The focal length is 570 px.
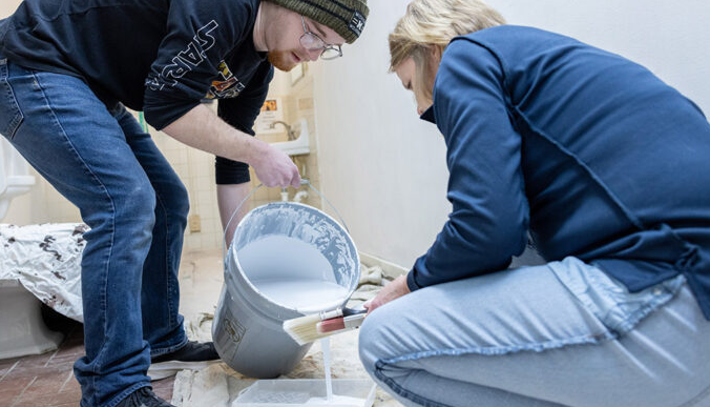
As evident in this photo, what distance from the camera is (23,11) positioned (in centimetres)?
121

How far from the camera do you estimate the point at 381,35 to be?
2.62 metres

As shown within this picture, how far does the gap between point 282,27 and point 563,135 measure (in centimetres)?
73

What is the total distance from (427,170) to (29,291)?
4.84 ft

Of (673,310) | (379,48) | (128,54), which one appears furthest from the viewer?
(379,48)

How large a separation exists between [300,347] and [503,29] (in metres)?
0.89

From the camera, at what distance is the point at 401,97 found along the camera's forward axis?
243 cm

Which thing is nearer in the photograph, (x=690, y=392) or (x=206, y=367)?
(x=690, y=392)

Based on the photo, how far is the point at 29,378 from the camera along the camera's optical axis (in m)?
1.67

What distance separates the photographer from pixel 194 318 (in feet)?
7.17

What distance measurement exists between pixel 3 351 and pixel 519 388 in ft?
6.03

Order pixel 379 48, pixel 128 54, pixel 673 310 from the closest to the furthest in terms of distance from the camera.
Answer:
pixel 673 310, pixel 128 54, pixel 379 48

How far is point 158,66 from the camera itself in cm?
111

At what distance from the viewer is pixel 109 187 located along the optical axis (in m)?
1.14

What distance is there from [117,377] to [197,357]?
461mm

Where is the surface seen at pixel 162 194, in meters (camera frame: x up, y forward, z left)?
(0.03, 1.51, 0.52)

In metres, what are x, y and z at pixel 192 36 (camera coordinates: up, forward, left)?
(0.33, 1.10, 0.32)

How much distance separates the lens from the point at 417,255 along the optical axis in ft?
7.85

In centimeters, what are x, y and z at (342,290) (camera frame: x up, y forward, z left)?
(-21, 137, 3)

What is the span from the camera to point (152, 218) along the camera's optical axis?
1213mm

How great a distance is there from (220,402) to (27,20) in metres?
0.95

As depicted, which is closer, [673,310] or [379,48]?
[673,310]
